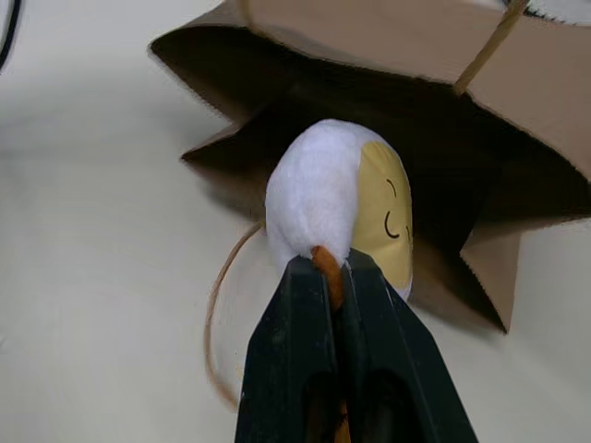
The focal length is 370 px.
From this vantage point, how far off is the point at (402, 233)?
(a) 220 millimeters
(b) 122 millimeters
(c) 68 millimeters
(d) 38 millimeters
(b) 122 millimeters
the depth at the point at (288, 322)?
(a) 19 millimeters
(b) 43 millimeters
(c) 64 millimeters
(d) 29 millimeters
(c) 64 millimeters
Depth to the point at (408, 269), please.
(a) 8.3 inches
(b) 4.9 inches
(b) 4.9 inches
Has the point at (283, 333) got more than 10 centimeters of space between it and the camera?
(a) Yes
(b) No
(b) No
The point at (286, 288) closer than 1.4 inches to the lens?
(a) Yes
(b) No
(b) No
